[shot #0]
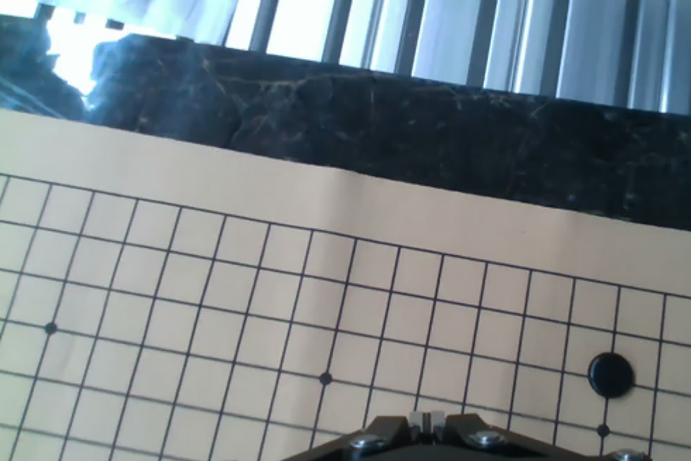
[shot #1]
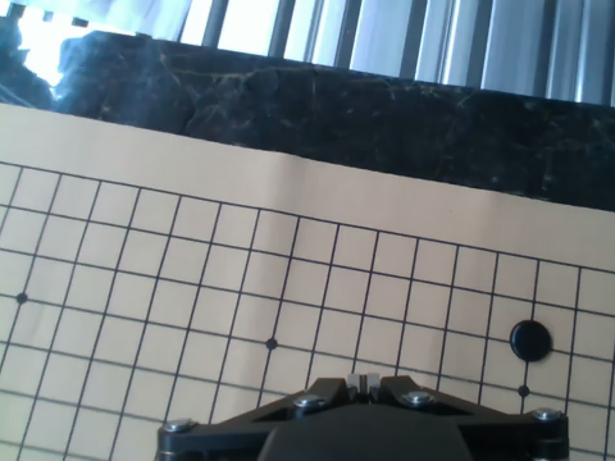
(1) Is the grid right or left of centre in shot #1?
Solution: Left
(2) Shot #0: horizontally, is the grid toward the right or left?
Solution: Left
